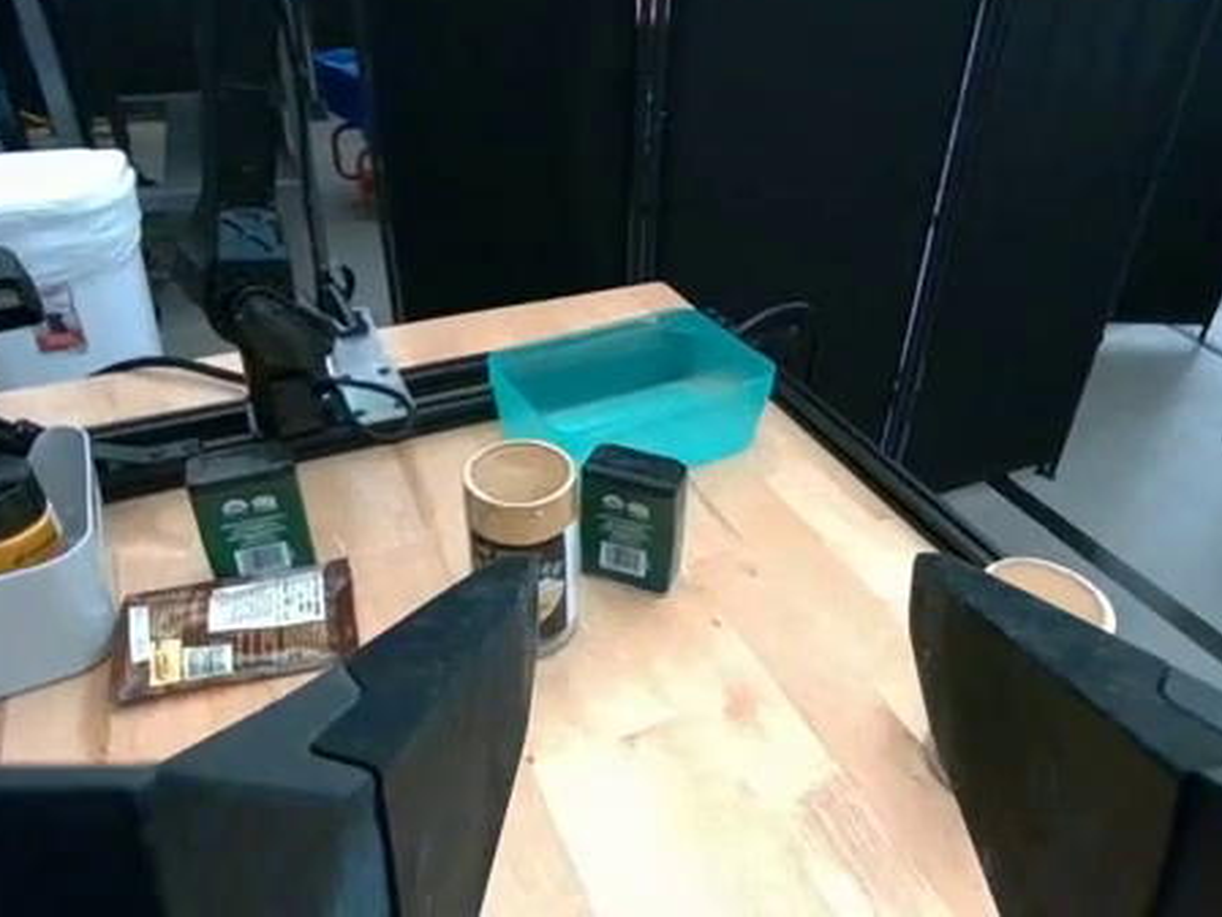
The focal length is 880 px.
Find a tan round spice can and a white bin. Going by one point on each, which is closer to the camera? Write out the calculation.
Tan round spice can: pixel (521, 480), depth ≈ 46.3 cm
White bin: pixel (44, 205), depth ≈ 165.6 cm
Comparison: 46.3 < 165.6
Closer to the camera: tan round spice can
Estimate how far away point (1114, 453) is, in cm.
218.2
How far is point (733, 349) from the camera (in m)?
0.67
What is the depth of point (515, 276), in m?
1.50
